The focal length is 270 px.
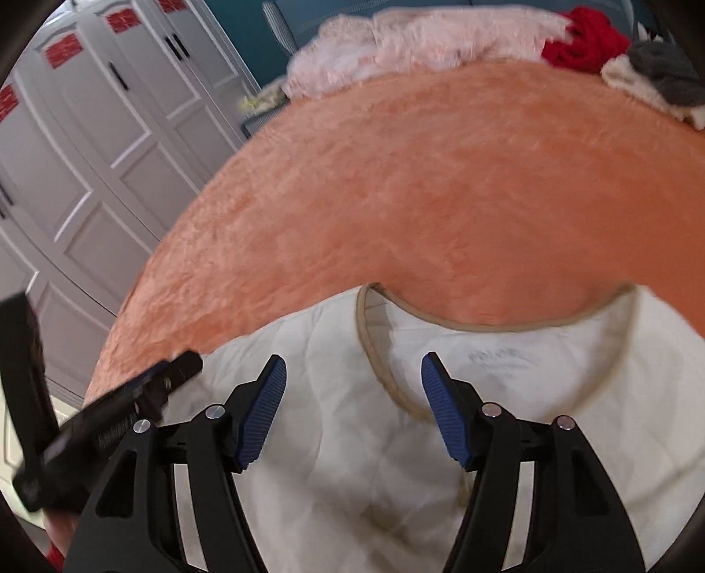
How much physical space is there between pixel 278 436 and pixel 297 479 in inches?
1.17

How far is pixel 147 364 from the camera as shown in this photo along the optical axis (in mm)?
279

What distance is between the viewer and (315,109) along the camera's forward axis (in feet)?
2.232

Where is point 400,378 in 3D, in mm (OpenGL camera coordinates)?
(27, -50, -142)

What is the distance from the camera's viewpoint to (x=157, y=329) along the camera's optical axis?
31.5 cm

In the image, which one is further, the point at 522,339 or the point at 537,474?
the point at 522,339

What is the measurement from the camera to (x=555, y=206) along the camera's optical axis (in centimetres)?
18.5

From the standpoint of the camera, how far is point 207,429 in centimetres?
6.3

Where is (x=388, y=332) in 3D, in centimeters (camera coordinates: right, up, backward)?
(2.3, -2.8, -16.4)

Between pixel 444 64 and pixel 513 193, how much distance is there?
0.681 metres

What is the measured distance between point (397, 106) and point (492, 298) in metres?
0.469

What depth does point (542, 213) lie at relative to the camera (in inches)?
7.38

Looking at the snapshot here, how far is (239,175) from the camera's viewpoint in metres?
0.548

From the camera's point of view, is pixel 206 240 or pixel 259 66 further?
pixel 259 66

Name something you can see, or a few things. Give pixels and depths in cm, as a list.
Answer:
- tan-trimmed neckline (499, 328): 14.9 cm

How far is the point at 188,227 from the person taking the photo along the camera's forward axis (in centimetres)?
49.0

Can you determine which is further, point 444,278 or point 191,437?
point 444,278
